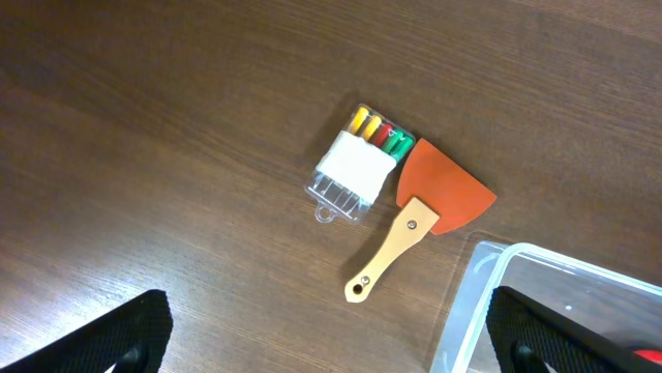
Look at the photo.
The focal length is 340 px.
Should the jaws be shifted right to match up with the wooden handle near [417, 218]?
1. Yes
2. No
1. Yes
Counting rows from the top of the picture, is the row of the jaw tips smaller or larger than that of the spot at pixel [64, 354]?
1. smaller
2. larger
1. smaller
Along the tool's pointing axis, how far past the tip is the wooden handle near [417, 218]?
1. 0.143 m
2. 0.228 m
2. 0.228 m
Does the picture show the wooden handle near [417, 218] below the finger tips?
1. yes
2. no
2. no
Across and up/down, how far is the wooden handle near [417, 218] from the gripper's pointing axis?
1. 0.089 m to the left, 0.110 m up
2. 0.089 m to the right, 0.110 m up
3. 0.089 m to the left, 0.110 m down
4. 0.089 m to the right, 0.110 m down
4. 0.089 m to the right, 0.110 m down
